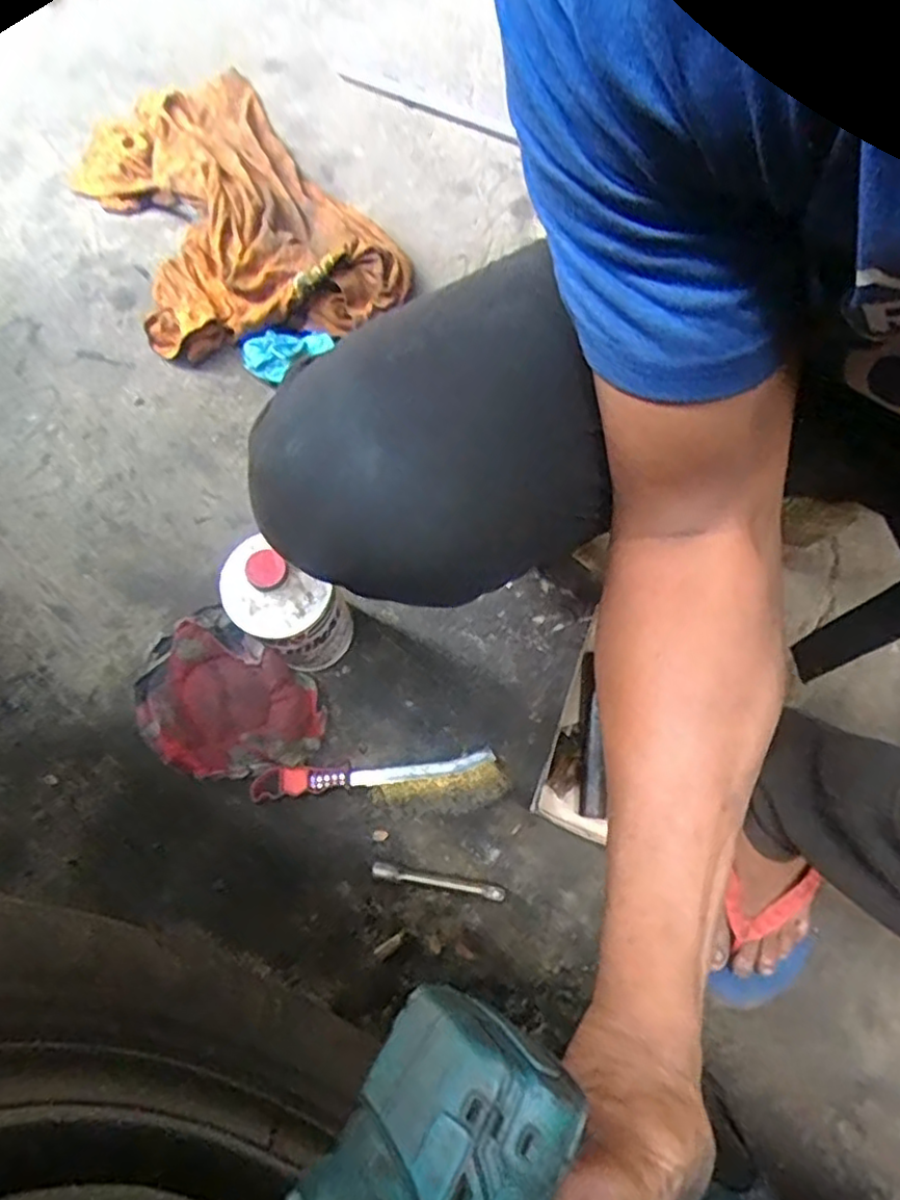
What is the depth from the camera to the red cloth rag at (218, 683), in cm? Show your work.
Edge pixels: (152, 649), (300, 763)
Real size parallel to the image plane ~ 18.4 cm
Apparent size = sqrt((300 - 152)**2 + (763 - 649)**2) = 187 px
Focal length ~ 700 px
Distance = focal length * real size / apparent size = 700 * 18.4 / 187 = 68.9 cm
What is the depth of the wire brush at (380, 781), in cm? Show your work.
Edge pixels: (250, 787), (503, 772)
Real size parallel to the image plane ~ 24.5 cm
Apparent size = sqrt((503 - 250)**2 + (787 - 772)**2) = 253 px
Distance = focal length * real size / apparent size = 700 * 24.5 / 253 = 67.8 cm
